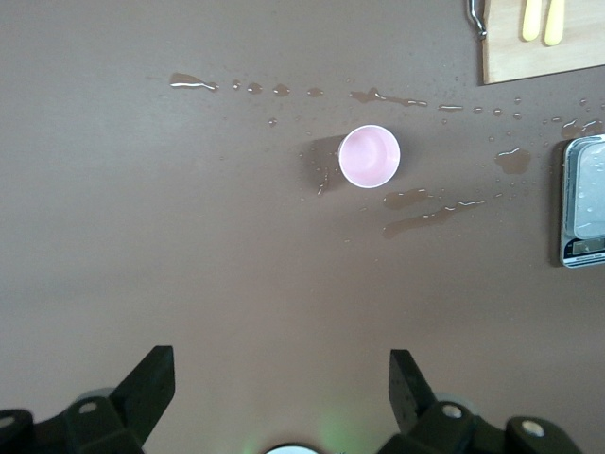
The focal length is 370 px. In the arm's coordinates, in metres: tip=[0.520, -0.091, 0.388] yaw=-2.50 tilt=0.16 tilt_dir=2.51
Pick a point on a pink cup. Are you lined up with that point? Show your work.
Pink cup: pixel (369, 151)
Going straight down, the gripper lands at: (285, 209)
Error right in the picture ≈ 0.120 m
Error up in the picture ≈ 0.084 m
Picture right, in the arm's axes = (cos(yaw), sin(yaw)) = (cos(-2.50), sin(-2.50)) = (-0.801, -0.598)
Picture up, in the arm's axes = (-sin(yaw), cos(yaw)) = (0.598, -0.801)
Move = error right · picture right + error up · picture up = 0.120 · (-0.801, -0.598) + 0.084 · (0.598, -0.801) = (-0.046, -0.139) m
Goal = tip + move = (0.520, -0.091) + (-0.046, -0.139) = (0.474, -0.230) m
Length of the move = √((-0.046)² + (-0.139)²) = 0.146 m
Lined up (within 0.02 m)? 0.146 ≥ 0.02, so no
